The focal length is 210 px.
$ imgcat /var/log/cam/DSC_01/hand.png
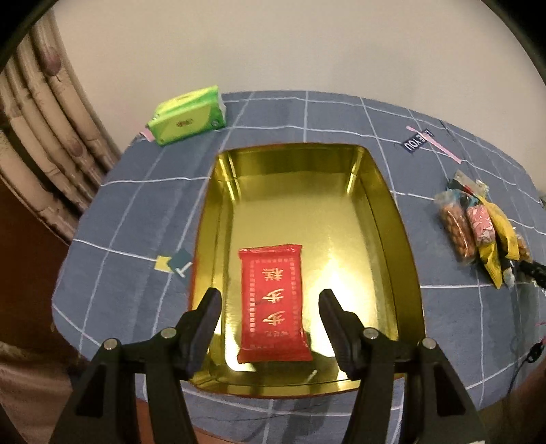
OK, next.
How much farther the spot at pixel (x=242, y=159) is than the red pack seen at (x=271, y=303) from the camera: 64 mm.
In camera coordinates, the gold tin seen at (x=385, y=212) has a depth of 189 mm.
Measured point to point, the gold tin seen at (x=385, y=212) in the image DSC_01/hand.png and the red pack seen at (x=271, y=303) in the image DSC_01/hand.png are 143 mm apart.
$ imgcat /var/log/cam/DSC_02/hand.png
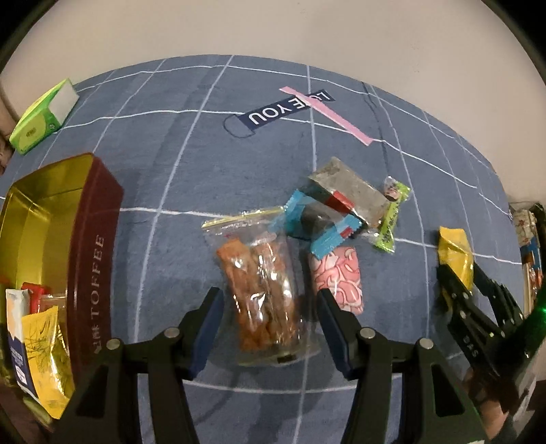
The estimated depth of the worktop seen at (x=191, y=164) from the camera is 169 mm.
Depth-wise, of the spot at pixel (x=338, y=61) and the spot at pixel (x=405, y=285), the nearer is the spot at pixel (x=405, y=285).
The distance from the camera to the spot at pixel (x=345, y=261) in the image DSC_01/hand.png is 199 mm.
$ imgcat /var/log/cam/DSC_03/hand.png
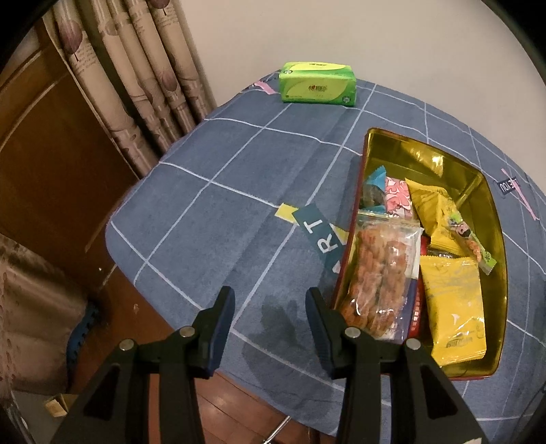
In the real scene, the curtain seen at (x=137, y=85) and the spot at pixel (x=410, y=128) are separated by 728 mm, point to point.
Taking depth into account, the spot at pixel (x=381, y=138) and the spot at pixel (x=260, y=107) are 231 mm apart.
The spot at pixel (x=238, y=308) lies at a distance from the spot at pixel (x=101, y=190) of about 775 mm.
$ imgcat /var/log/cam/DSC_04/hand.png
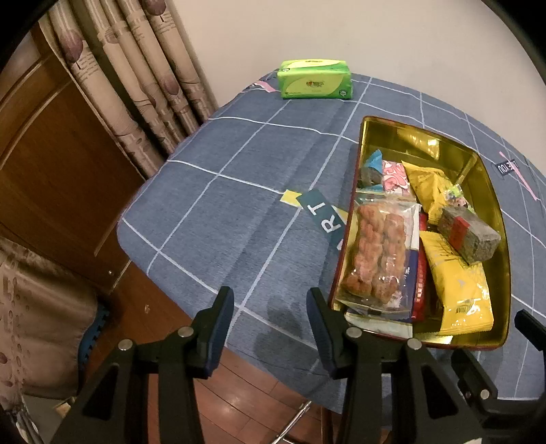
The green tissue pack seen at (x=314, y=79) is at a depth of 293 mm.
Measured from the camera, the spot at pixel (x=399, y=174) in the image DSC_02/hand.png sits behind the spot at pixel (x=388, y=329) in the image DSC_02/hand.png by 59 mm.
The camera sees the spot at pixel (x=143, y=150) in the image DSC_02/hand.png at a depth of 170 mm.
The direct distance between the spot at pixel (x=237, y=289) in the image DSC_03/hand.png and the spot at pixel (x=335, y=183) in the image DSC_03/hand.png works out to 156 mm.
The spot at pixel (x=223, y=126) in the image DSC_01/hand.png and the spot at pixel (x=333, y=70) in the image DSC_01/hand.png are 279 mm apart.
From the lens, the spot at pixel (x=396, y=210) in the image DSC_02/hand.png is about 162 mm away.
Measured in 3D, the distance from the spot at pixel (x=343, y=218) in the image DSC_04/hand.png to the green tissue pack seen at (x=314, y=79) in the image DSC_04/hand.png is 275 mm.
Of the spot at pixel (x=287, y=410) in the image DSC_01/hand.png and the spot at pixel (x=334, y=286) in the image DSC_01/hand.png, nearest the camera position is the spot at pixel (x=287, y=410) in the image DSC_01/hand.png.
